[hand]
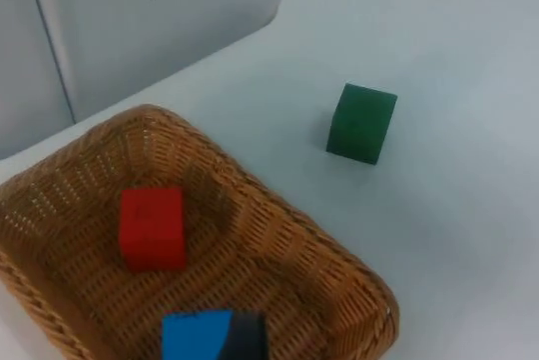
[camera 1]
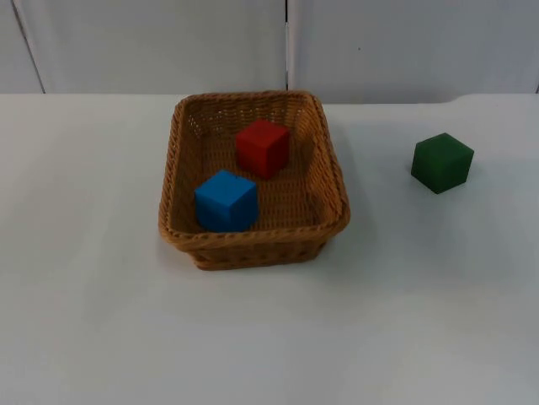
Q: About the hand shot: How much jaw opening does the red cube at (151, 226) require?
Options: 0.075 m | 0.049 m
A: 0.049 m
